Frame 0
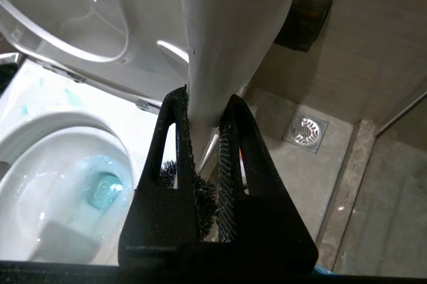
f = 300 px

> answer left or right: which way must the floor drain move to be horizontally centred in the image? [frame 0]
left
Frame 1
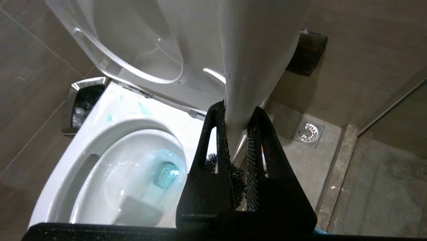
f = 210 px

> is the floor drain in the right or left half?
right
